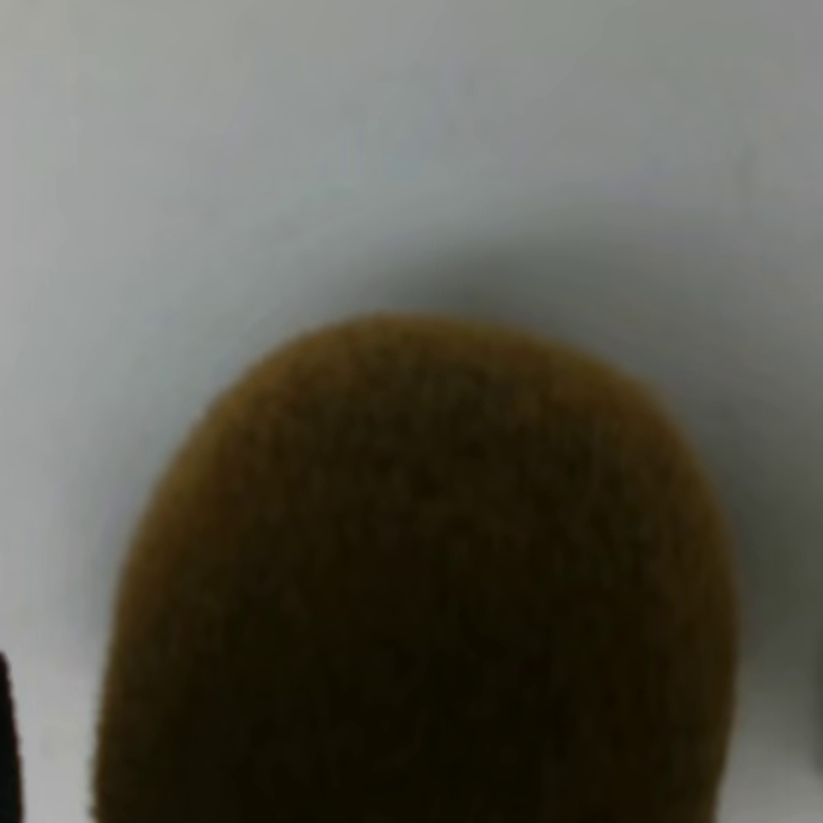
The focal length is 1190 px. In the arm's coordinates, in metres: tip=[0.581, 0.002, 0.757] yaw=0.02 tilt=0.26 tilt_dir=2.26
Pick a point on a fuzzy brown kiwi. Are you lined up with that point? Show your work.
Fuzzy brown kiwi: at (428, 621)
Spot straight below the gripper: (415, 697)
Offset right in the picture ≈ 0.002 m
Offset up in the picture ≈ 0.013 m
Picture right, in the arm's axes = (cos(yaw), sin(yaw)) = (cos(0.02), sin(0.02)) = (1.000, 0.020)
Picture up, in the arm's axes = (-sin(yaw), cos(yaw)) = (-0.020, 1.000)
Move = offset right * picture right + offset up * picture up = 0.002 * (1.000, 0.020) + 0.013 * (-0.020, 1.000) = (0.002, 0.013) m
Target = tip + move = (0.581, 0.002) + (0.002, 0.013) = (0.583, 0.015) m
Length of the move = sqrt(0.002^2 + 0.013^2) = 0.013 m
Lined up (within 0.02 m)? 0.013 < 0.02, so yes
